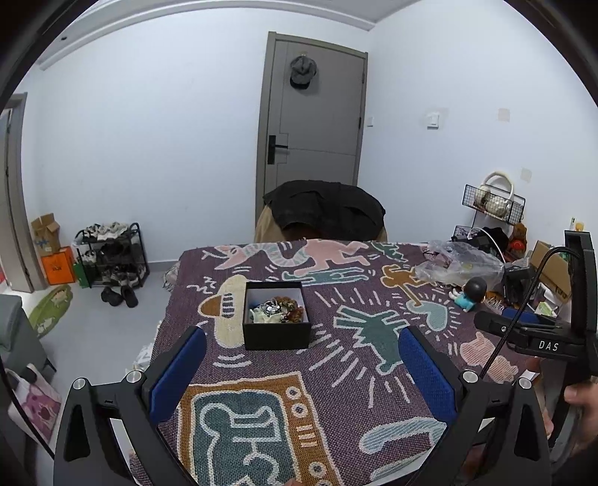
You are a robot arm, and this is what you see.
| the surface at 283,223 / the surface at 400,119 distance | 4 ft |
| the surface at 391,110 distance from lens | 4 ft |
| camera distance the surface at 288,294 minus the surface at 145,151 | -3 ft |
